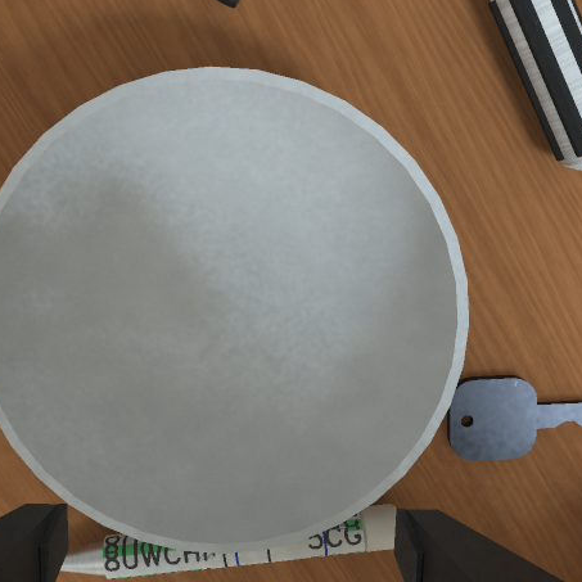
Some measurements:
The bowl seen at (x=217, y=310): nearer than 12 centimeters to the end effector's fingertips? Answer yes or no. Yes.
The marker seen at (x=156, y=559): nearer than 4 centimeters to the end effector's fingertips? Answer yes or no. No.
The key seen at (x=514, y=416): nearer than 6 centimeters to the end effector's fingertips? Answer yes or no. No.
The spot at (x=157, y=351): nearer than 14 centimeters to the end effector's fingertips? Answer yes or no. Yes.
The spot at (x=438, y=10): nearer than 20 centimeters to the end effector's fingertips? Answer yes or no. Yes.
